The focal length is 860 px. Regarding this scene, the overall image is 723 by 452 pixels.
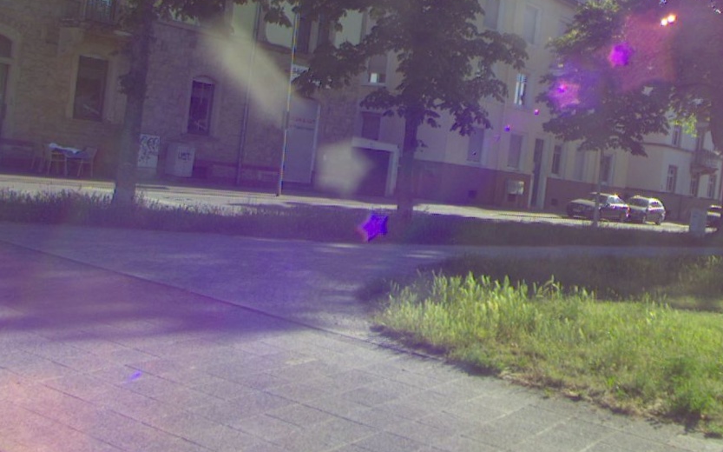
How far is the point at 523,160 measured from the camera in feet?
149

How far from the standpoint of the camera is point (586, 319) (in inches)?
329

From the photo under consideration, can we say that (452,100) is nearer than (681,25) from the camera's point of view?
Yes

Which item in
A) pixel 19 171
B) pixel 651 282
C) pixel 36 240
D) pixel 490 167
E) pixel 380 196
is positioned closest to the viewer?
pixel 36 240

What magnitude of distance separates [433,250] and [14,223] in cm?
631

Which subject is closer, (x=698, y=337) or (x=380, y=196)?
(x=698, y=337)

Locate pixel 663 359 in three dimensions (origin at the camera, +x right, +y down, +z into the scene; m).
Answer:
(2.43, 1.03, 6.73)

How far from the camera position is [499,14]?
42.3 metres

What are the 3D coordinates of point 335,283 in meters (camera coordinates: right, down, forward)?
(-0.26, 0.61, 9.60)

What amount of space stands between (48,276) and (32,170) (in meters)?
18.8

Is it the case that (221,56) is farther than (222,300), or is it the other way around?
(221,56)

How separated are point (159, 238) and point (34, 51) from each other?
15831mm

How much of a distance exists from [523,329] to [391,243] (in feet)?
24.0

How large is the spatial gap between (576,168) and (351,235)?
38.1m

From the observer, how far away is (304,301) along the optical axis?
8.39 m

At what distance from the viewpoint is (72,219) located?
41.3 ft

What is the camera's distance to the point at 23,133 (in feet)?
83.9

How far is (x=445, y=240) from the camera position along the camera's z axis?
15999mm

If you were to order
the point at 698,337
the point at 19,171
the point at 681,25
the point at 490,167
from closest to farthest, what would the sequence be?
the point at 698,337 → the point at 19,171 → the point at 681,25 → the point at 490,167

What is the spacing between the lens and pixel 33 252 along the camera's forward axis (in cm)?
943

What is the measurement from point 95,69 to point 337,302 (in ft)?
87.7

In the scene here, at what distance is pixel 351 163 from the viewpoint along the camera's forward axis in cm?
3664

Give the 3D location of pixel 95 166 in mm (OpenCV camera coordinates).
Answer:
(-8153, -1813, 27477)
